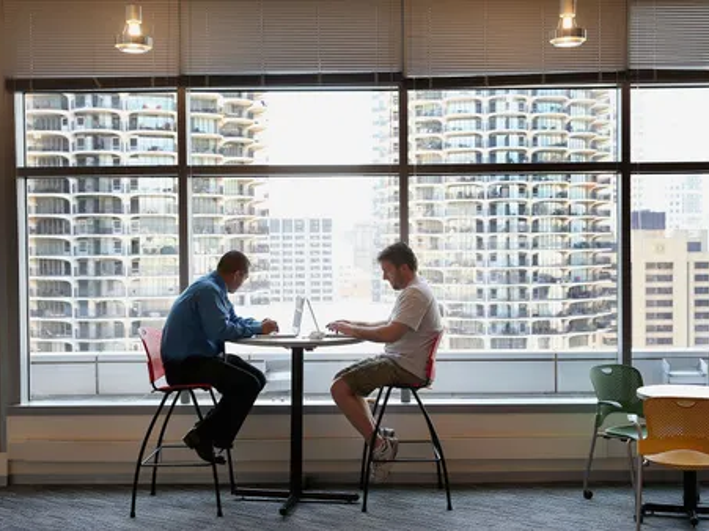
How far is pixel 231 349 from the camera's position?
6823 mm

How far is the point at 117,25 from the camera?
262 inches

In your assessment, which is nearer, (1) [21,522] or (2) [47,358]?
(1) [21,522]

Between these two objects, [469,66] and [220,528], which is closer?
[220,528]

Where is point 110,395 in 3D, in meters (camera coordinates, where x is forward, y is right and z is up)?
(6.80, -1.66, -0.89)

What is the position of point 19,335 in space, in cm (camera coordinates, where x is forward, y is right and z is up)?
(675, -226, -47)

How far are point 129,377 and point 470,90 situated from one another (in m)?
3.04

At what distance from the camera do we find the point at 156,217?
6775 mm

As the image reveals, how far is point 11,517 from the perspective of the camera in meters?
5.77

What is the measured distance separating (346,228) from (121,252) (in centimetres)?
155

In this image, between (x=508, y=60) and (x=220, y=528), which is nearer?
(x=220, y=528)

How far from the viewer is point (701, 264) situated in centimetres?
668

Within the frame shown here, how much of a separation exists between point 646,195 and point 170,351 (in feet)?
10.8

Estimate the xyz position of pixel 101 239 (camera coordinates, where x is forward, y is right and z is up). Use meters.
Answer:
(6.82, -1.73, 0.18)

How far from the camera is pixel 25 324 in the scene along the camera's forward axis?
6.83m

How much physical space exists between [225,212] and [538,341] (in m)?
2.31

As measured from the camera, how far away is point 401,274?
5.99m

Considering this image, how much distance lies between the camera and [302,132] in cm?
672

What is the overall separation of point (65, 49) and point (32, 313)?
71.2 inches

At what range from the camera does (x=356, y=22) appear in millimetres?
6619

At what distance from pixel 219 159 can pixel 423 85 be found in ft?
4.80
